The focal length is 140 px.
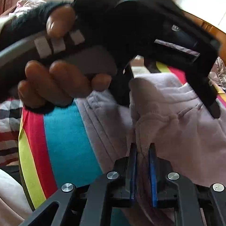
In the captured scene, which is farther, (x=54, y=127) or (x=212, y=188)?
(x=54, y=127)

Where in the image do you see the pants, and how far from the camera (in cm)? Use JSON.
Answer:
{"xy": [187, 126], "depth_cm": 15.0}

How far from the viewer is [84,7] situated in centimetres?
9.0

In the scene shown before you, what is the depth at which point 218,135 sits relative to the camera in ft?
0.496

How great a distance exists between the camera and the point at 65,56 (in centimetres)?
9.8

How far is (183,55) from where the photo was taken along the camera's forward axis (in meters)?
0.096

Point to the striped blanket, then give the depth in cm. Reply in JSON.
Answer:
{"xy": [61, 145], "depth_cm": 16.7}

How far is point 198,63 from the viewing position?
0.292 ft

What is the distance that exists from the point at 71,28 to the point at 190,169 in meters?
0.166

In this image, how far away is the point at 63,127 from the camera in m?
0.185

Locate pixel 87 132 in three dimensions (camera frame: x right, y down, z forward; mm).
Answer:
(-33, 25, 183)

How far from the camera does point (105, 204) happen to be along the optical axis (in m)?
0.059

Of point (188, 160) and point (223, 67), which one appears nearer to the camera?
point (188, 160)

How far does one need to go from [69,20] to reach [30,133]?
0.145 metres

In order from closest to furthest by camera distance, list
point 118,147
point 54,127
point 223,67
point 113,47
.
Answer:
1. point 113,47
2. point 118,147
3. point 54,127
4. point 223,67

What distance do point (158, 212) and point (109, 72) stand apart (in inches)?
4.82

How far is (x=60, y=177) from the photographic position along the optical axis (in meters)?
0.140

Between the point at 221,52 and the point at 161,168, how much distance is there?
170.8cm

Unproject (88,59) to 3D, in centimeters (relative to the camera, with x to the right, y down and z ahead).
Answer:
(-2.0, -4.0, 10.4)
